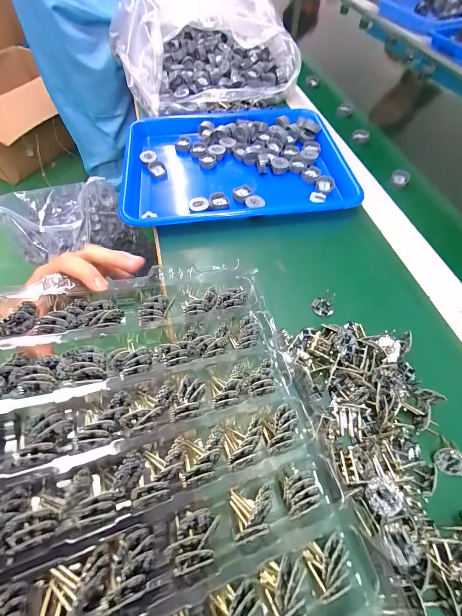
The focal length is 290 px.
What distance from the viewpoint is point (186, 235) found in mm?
383

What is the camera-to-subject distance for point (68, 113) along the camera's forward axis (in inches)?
35.97

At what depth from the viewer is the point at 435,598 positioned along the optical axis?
24.0 cm

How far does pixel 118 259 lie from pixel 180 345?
0.343 ft

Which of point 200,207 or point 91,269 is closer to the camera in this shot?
point 91,269

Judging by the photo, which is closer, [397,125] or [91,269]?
[91,269]

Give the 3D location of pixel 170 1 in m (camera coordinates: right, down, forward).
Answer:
(-0.117, -0.593, 0.472)

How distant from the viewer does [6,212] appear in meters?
0.70

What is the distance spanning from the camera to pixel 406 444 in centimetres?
27.6

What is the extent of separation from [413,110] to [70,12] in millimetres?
1309

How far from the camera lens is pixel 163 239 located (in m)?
0.38

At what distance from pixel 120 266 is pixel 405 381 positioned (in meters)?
0.30

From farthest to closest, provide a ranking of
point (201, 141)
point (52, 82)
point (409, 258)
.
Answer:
point (52, 82) > point (201, 141) > point (409, 258)

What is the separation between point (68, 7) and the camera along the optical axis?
60.1 cm

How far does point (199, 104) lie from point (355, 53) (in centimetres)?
141.9

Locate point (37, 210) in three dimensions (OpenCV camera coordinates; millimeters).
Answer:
(-560, -289, 800)

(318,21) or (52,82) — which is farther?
(318,21)

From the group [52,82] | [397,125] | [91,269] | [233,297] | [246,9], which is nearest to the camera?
[91,269]

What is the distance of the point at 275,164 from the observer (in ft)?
1.39

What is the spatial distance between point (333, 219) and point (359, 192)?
48mm

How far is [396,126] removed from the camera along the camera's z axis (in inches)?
48.26

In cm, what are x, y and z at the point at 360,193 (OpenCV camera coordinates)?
(17.6, -16.0, 37.7)

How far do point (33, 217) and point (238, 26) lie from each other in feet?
2.38
